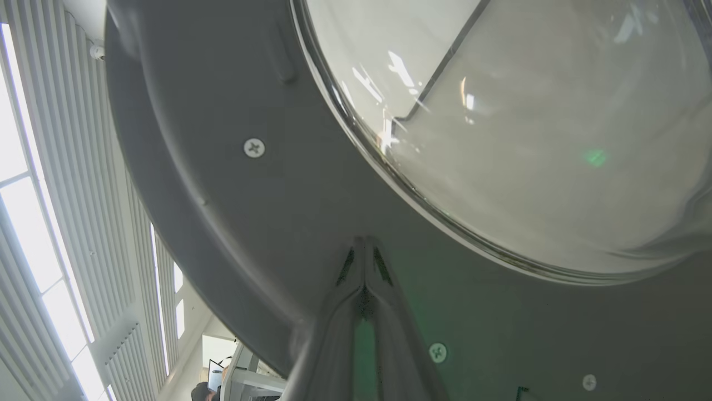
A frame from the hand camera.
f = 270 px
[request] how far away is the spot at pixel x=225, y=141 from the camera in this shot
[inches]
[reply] 3.3
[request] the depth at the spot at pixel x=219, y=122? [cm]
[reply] 8.5
